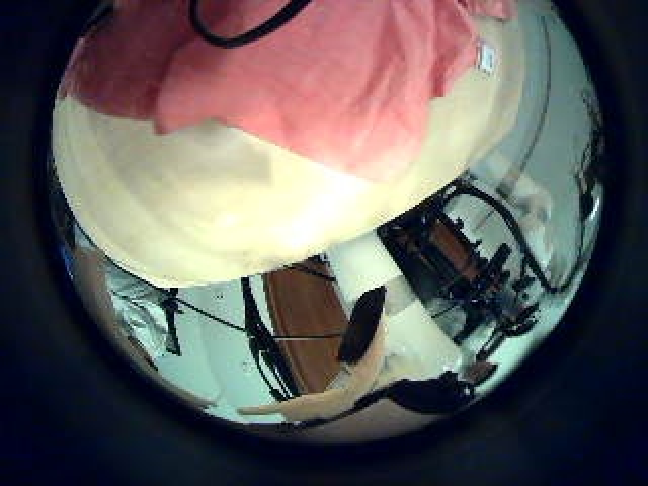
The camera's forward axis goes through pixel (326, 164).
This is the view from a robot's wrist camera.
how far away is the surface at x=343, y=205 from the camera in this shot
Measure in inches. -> 5.7
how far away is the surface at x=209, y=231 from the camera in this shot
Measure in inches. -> 4.1
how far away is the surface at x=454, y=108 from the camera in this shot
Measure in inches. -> 5.1
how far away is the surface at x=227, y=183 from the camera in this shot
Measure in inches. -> 3.5
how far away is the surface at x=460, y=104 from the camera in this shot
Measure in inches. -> 5.1
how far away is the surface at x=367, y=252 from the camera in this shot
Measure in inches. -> 7.8
